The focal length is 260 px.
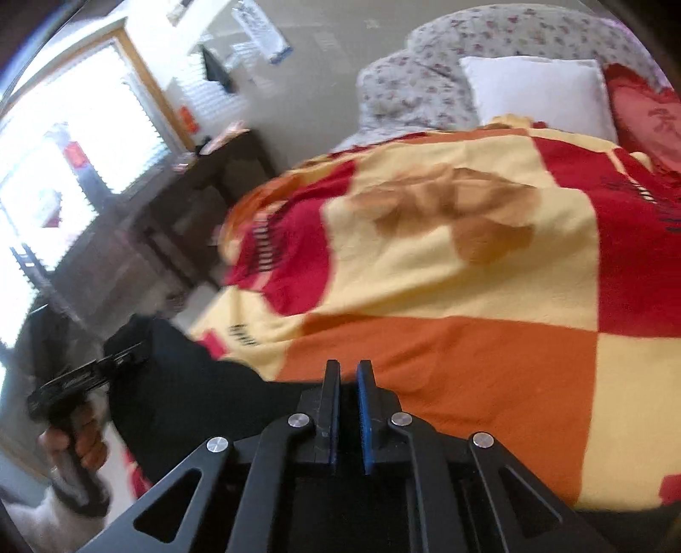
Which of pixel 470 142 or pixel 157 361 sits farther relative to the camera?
pixel 470 142

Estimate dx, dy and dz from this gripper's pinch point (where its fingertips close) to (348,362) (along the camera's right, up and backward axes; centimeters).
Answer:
(0.4, -1.2, -7.7)

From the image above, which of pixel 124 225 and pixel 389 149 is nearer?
pixel 389 149

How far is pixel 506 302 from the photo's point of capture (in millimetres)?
164

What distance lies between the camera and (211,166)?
126.8cm

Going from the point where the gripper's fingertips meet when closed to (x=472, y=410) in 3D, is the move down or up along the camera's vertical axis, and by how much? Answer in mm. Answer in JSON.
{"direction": "down", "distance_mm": 31}

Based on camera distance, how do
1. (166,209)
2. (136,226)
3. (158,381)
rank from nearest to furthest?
(158,381) → (166,209) → (136,226)

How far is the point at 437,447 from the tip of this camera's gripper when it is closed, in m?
0.070

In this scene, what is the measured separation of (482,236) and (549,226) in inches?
2.03

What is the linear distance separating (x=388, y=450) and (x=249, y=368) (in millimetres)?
168

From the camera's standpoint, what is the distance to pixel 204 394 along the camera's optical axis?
208 mm

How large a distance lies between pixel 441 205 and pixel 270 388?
0.194 metres

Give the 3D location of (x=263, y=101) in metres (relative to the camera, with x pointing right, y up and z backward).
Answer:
(-0.474, 1.206, -1.186)

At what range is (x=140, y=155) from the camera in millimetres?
1448

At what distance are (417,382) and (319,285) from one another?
156mm

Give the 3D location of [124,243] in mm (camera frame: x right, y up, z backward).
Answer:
(-1782, 482, -1561)

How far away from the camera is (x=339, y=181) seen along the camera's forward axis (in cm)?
33.2

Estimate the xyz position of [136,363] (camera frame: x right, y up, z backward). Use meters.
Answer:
(-0.221, -0.066, -0.212)

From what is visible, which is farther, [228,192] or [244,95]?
[228,192]

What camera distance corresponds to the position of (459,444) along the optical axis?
2.74 inches

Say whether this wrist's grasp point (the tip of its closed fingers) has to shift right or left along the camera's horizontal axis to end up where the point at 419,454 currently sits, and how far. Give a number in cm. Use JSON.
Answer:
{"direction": "right", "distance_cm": 2.1}

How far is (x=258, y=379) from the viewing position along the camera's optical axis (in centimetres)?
19.7

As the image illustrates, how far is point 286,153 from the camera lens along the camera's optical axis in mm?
1459

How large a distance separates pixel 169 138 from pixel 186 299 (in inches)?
57.31

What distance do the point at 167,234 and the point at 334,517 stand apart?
1495 mm

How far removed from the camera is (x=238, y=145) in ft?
4.396

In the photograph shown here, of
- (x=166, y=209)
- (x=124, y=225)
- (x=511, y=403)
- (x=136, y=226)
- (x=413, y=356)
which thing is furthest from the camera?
(x=124, y=225)
